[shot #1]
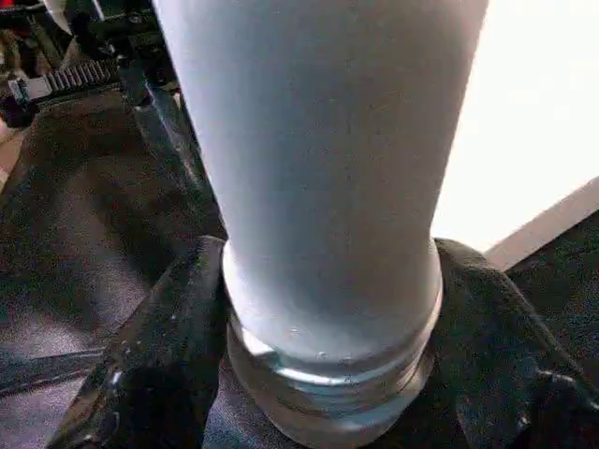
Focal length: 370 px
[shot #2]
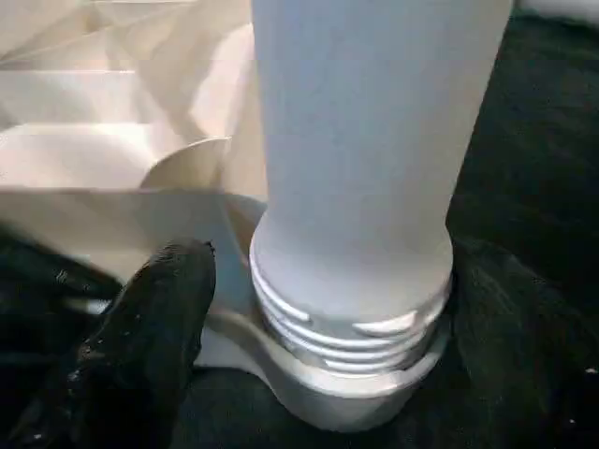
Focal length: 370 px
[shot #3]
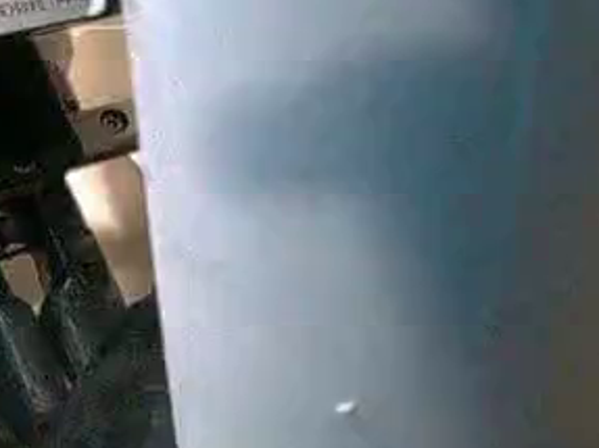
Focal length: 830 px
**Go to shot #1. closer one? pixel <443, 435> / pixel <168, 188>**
pixel <443, 435>

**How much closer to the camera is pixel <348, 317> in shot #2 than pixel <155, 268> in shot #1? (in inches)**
3.8 inches

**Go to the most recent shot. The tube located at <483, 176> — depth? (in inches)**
1.8 inches

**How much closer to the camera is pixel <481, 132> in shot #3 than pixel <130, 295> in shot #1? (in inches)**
4.7 inches

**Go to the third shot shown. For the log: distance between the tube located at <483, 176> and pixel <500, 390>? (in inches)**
0.6 inches

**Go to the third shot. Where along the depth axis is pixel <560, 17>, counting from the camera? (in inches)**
1.6 inches

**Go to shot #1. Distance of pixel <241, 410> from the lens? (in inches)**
5.0 inches

